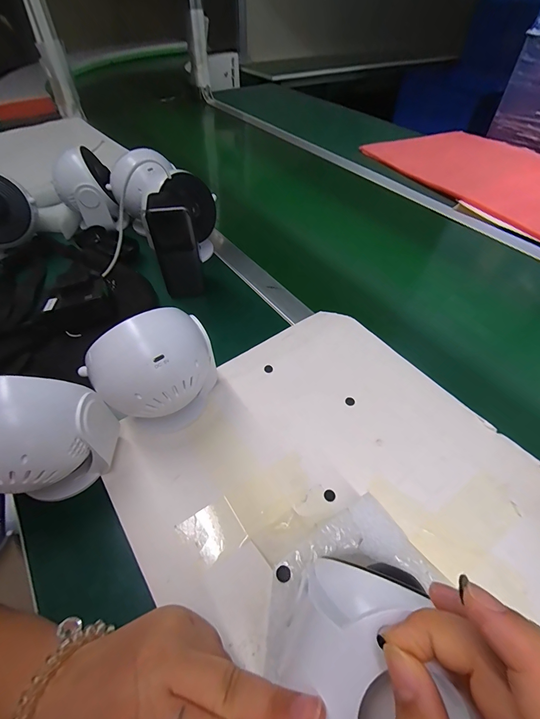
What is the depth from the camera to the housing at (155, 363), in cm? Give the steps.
Edges: (102, 400), (205, 330)
Physical size across the view ≈ 12.0 cm
Size in pixels = √((205 - 102)² + (400 - 330)²) = 125 px
Focal length ≈ 330 px
Distance = focal length × physical size / size in pixels = 330 × 12.0 / 125 = 31.7 cm
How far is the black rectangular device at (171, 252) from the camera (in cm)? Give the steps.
Edges: (165, 207), (189, 297)
Physical size across the view ≈ 12.4 cm
Size in pixels = √((189 - 165)² + (297 - 207)²) = 93 px
Distance = focal length × physical size / size in pixels = 330 × 12.4 / 93 = 44.0 cm
